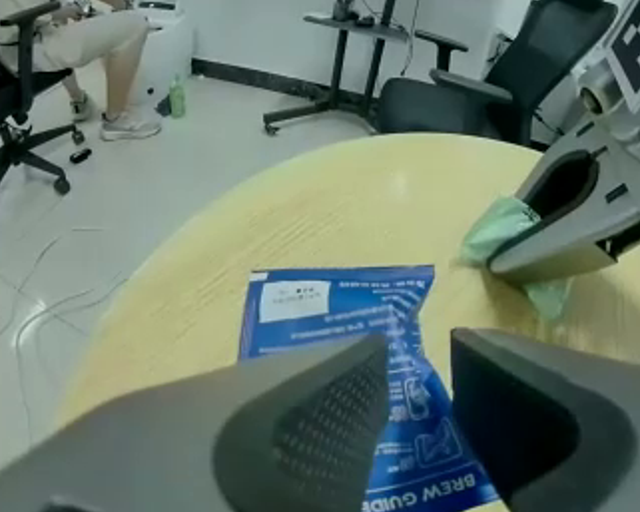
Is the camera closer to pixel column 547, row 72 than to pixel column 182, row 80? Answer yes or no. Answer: Yes.
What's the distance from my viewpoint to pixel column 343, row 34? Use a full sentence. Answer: Looking through the camera, pixel column 343, row 34 is about 1.77 m away.
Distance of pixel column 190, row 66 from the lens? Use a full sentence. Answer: Judging by eye, pixel column 190, row 66 is 2.62 m from the camera.
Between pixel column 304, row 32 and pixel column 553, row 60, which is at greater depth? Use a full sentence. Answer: Comparing pixel column 304, row 32 with pixel column 553, row 60, the object at greater depth is pixel column 304, row 32.
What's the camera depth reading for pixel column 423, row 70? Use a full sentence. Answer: The distance between the lens and pixel column 423, row 70 is 2.00 m.
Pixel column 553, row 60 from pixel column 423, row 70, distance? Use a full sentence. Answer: The 3D distance between pixel column 553, row 60 and pixel column 423, row 70 comes to 1.39 m.
